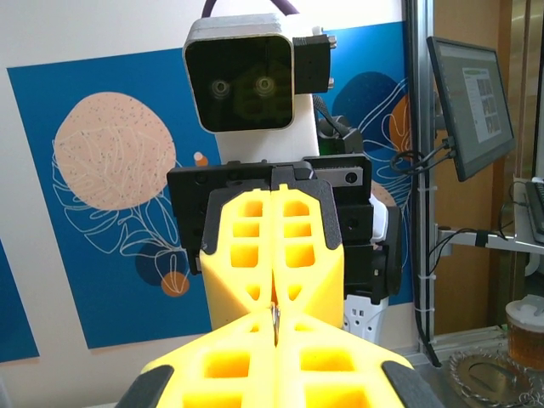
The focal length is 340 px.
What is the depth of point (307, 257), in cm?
12.0
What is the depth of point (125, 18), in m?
0.610
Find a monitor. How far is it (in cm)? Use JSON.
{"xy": [467, 72], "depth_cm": 59.6}
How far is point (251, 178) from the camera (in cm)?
16.8
